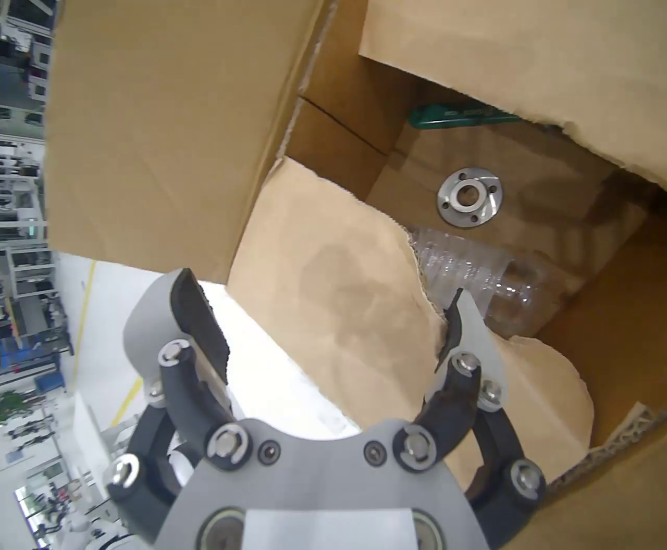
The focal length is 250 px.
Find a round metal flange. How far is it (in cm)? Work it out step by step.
Position in the image: (469, 196)
Endpoints: (470, 167), (470, 227)
Span in pixels = 227 − 167 = 60 px
Actual span ≈ 5.8 cm
Depth = focal length × actual span ÷ span in pixels = 250 × 5.8 ÷ 60 = 24.2 cm
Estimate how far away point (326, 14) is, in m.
0.14
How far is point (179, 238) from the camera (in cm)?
18.0
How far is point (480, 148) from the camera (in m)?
0.23
